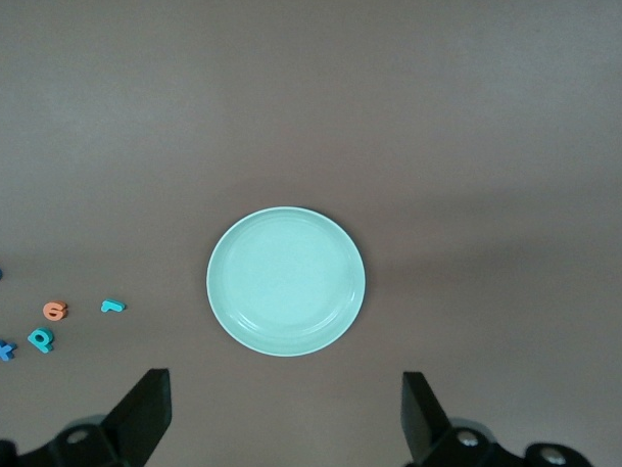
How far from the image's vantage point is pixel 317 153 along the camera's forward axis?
0.485 meters

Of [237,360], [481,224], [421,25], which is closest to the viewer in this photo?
[421,25]

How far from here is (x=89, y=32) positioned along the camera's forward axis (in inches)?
17.70

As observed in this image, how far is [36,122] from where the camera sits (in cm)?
47.1

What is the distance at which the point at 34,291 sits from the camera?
51.9cm

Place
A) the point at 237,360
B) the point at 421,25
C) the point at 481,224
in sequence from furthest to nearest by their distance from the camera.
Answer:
the point at 237,360 > the point at 481,224 > the point at 421,25

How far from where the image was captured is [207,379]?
55.4cm

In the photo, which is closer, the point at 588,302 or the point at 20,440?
the point at 588,302

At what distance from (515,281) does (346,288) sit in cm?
22.9

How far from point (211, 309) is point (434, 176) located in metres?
0.338

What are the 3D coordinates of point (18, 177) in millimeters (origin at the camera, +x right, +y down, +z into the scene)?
(-358, -69, 485)

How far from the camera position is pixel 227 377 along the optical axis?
554mm

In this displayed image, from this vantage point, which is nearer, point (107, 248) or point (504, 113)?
point (504, 113)

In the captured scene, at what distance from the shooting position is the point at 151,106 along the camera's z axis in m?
0.469

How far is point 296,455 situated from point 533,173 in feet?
1.694

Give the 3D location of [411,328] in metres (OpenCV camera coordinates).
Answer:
(0.138, 0.131, 0.540)

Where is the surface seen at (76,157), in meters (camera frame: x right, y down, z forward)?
(-0.286, -0.092, 0.481)

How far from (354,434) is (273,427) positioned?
0.396ft

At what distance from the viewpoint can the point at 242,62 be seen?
459 mm

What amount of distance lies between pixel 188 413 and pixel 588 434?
0.594m

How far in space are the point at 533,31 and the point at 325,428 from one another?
58.7cm

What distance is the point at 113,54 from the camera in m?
0.455
